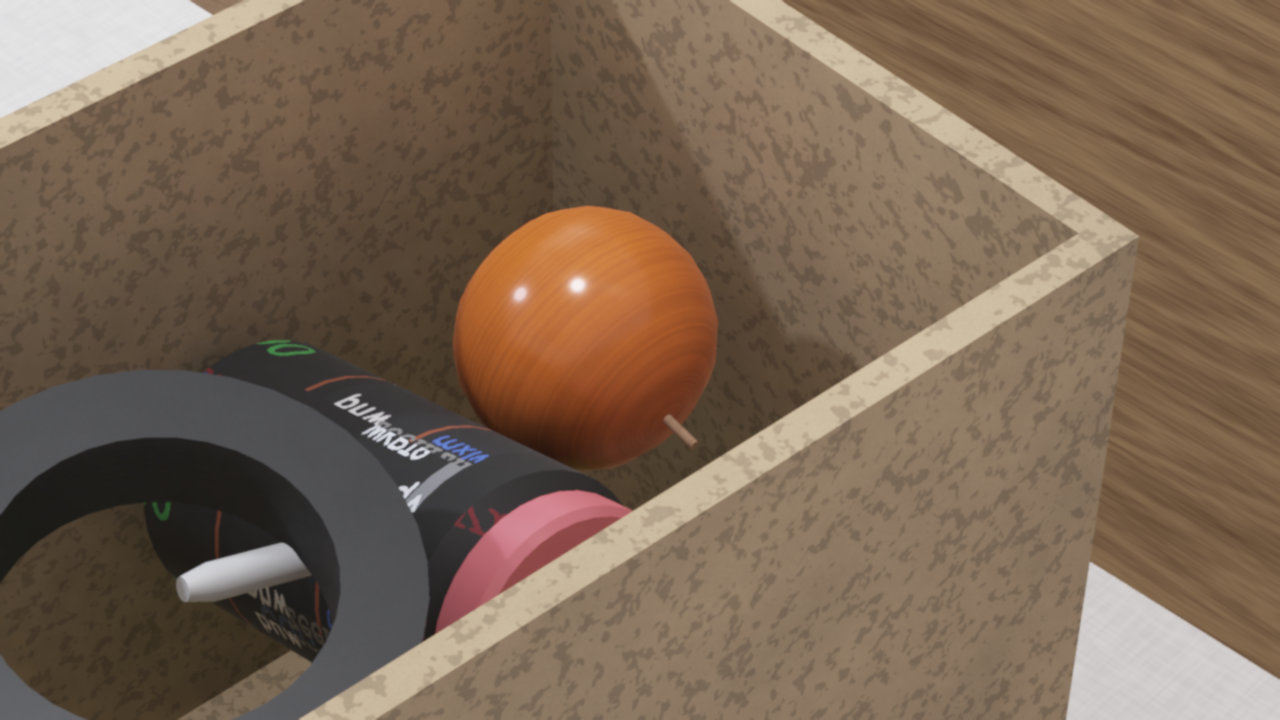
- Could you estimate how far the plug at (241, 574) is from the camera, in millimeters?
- 716mm
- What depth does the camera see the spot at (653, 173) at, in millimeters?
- 845mm
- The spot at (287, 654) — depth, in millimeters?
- 917mm
